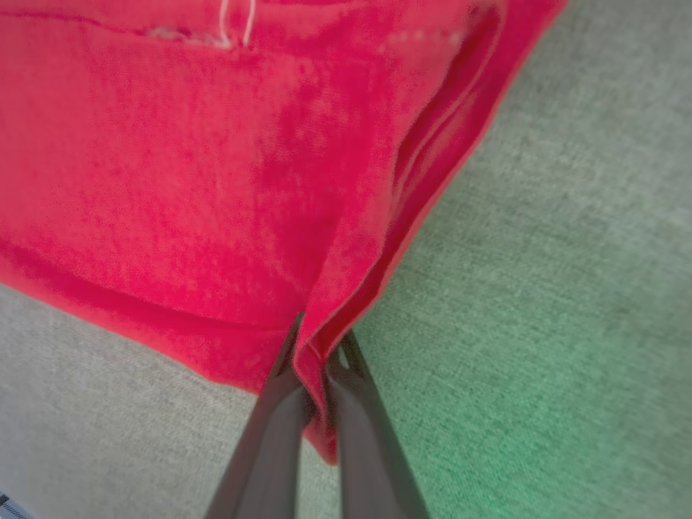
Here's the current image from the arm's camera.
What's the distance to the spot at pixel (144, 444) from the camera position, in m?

0.113

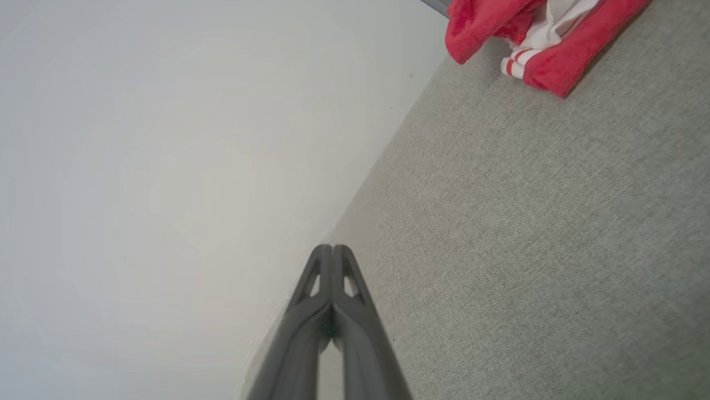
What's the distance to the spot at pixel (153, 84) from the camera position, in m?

0.525

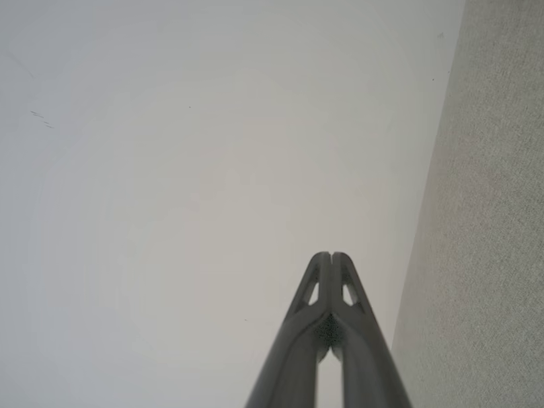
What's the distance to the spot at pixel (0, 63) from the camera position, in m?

0.557

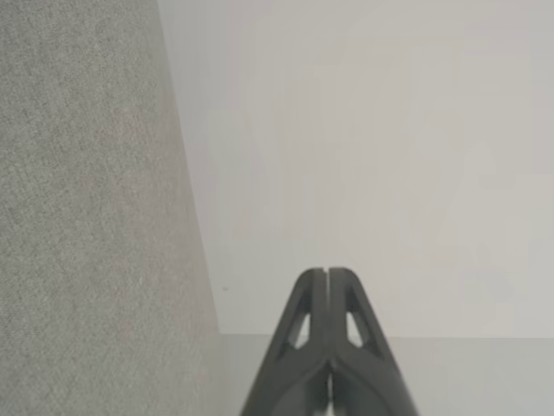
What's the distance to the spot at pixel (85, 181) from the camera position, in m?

0.259

